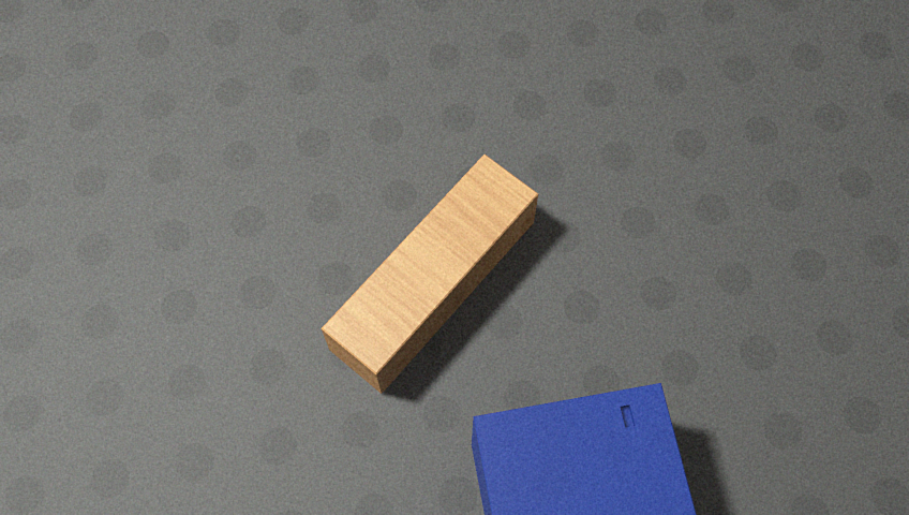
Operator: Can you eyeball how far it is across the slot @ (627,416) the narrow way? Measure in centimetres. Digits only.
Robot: 0.5
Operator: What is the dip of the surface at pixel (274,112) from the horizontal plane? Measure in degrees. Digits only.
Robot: 0
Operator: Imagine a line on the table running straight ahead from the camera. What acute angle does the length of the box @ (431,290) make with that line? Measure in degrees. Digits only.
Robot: 40
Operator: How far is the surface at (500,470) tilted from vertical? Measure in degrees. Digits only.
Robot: 90
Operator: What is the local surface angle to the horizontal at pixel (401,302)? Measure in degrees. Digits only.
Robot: 0
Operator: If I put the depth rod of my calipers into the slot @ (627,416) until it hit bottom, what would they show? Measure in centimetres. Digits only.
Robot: 0.4
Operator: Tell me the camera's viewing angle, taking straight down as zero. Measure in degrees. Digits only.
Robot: 22
